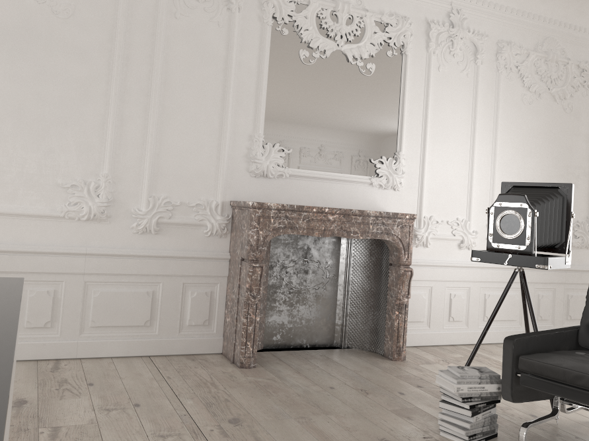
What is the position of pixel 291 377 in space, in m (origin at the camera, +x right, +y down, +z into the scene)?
(-0.02, 1.12, 4.27)

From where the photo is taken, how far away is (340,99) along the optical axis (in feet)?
17.0

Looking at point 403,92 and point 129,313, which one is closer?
point 129,313

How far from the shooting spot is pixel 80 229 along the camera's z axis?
435 centimetres

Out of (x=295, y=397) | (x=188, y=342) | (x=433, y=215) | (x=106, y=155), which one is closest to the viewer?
(x=295, y=397)

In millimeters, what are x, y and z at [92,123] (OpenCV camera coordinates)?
(-1510, -724, 4344)

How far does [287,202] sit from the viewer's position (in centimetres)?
501

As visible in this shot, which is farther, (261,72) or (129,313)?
(261,72)

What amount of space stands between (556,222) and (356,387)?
5.87ft

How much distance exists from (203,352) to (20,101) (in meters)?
2.34

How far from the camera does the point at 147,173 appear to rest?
4.50 metres

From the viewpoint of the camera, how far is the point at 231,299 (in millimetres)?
4679

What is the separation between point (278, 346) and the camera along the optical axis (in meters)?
5.15

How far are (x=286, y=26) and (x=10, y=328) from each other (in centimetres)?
413

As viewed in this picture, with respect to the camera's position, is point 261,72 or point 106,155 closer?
point 106,155

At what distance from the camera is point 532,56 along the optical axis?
604cm

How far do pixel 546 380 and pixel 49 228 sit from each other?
11.1ft

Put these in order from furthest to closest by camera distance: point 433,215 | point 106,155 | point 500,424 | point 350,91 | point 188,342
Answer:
point 433,215 → point 350,91 → point 188,342 → point 106,155 → point 500,424

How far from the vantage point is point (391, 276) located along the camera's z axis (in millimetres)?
5050

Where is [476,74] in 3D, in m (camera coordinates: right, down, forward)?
(1.84, -1.47, 5.77)

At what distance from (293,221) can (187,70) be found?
58.1 inches

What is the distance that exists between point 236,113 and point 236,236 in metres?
1.02

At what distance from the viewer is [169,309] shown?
4634 mm
